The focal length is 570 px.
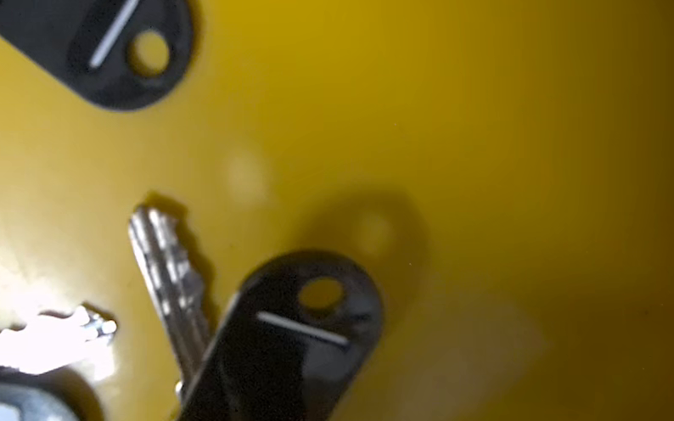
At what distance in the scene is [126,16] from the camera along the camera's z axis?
8.1 cm

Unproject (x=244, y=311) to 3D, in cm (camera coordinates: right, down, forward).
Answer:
(-1.5, 1.4, 8.7)

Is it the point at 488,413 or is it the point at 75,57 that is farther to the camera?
the point at 488,413

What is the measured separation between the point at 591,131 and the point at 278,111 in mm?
51

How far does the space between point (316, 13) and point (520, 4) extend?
0.105 ft

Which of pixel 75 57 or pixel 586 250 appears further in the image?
pixel 586 250

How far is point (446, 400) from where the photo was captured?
0.10m

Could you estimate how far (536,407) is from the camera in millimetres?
107

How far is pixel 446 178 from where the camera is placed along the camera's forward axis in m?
0.10

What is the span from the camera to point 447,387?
0.10 m

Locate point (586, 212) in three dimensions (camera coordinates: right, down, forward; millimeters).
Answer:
(40, 0, 102)

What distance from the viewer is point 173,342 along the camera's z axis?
0.306 ft

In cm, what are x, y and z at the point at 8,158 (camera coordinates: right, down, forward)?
(-5.3, -0.8, 8.5)

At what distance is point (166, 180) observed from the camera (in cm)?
8.9

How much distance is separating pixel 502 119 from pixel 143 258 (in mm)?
62

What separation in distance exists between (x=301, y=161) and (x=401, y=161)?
0.053 feet

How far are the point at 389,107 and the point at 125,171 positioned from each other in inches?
1.71

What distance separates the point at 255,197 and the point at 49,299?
3.8 centimetres

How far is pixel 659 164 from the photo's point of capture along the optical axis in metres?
0.10

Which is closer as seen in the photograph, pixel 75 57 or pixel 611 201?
pixel 75 57

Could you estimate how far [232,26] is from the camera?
0.09 m
